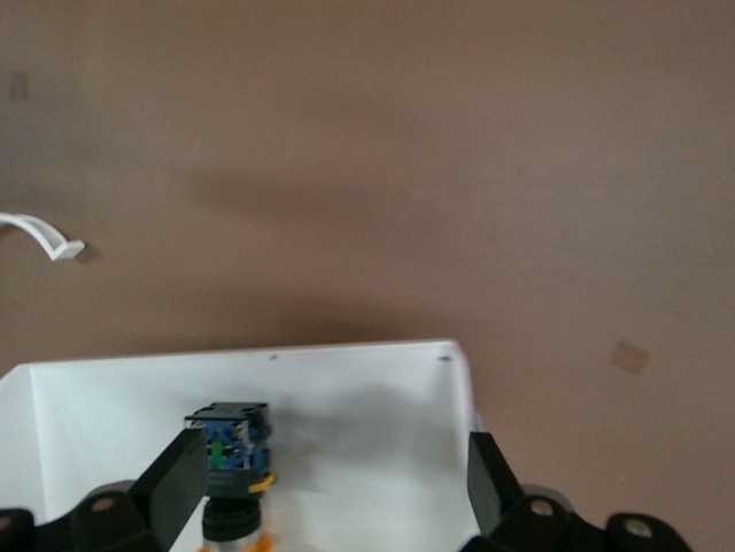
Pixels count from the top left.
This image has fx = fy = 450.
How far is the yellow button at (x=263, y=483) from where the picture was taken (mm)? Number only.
238
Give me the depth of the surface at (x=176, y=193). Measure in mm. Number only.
467
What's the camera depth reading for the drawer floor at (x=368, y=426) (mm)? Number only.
241
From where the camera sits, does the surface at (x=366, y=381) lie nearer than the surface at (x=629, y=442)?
yep
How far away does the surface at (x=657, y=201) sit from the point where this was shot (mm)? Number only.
395
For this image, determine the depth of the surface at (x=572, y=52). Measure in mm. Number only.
398
